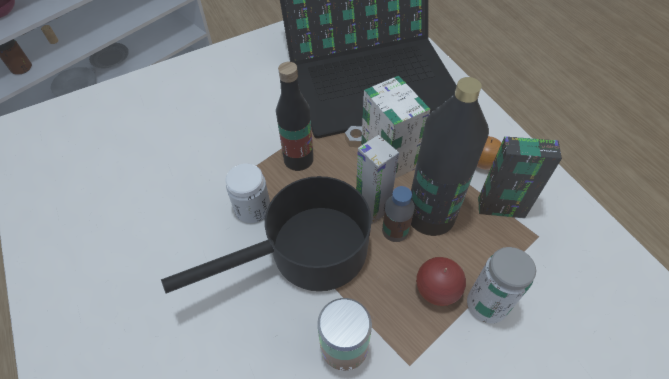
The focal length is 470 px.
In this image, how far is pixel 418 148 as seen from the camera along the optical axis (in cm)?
86.4

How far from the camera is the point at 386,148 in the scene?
0.728 metres

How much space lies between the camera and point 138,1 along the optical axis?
6.057ft

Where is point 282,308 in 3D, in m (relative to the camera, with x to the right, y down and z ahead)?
(-0.085, 0.194, 0.759)

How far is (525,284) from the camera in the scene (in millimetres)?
627

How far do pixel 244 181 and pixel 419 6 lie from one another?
605 mm

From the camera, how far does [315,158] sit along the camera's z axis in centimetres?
93.6

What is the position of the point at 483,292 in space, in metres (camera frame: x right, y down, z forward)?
(0.214, 0.148, 0.681)

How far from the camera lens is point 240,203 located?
0.794 m

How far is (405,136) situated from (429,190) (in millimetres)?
124

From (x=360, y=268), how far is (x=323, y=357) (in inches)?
6.25

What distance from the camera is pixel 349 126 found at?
0.968 metres

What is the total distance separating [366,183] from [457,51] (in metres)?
1.634

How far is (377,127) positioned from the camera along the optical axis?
0.830 metres

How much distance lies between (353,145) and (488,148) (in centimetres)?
25.6

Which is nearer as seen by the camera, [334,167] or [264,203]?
[264,203]

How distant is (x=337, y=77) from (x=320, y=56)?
0.074 metres

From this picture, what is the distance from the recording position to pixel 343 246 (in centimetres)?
81.8

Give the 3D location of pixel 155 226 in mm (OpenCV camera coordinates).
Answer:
(-329, 68, 851)
